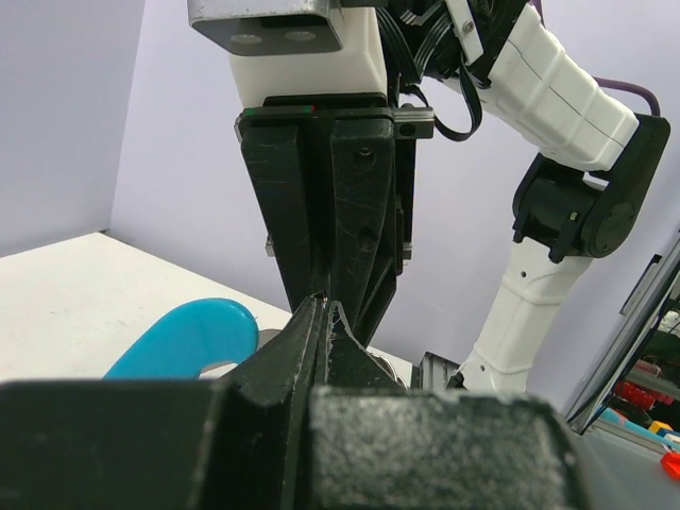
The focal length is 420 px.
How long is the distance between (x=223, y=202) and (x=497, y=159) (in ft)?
1.719

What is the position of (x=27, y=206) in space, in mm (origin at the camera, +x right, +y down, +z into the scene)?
(-526, -90, 699)

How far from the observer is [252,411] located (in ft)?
0.134

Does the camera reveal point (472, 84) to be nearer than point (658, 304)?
Yes

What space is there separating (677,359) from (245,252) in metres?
1.265

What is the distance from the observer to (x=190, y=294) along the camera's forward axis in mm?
759

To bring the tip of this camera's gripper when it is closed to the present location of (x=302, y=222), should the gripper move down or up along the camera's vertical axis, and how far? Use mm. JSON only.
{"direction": "up", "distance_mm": 32}

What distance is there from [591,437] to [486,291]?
0.324 m

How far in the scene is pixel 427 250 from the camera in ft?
2.565

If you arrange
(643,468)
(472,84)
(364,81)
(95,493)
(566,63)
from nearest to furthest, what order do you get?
(95,493) < (364,81) < (472,84) < (566,63) < (643,468)

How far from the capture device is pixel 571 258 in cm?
40.4

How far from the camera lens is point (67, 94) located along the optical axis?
69.0 cm

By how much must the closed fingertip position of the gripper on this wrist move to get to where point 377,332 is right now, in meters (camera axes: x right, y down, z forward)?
(0.086, 0.129, 0.699)

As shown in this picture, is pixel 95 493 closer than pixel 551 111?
Yes

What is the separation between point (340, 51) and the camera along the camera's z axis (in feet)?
0.467

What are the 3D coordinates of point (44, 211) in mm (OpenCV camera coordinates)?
(-523, -85, 735)

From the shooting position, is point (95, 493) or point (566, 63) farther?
point (566, 63)

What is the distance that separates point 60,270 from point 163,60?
1.420 ft

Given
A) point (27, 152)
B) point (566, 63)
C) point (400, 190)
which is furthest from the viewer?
point (27, 152)

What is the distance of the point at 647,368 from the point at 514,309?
3.451 ft

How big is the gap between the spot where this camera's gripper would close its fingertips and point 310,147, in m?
0.062

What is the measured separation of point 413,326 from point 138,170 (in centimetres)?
65.0

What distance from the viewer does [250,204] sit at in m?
0.832

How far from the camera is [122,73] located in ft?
2.574

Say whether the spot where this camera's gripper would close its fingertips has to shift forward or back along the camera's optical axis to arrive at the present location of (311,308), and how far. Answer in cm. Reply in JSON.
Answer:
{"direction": "back", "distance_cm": 2.0}

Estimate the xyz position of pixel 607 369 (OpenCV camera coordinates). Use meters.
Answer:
(0.477, 0.194, 0.731)

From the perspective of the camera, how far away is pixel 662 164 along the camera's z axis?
65.2 cm
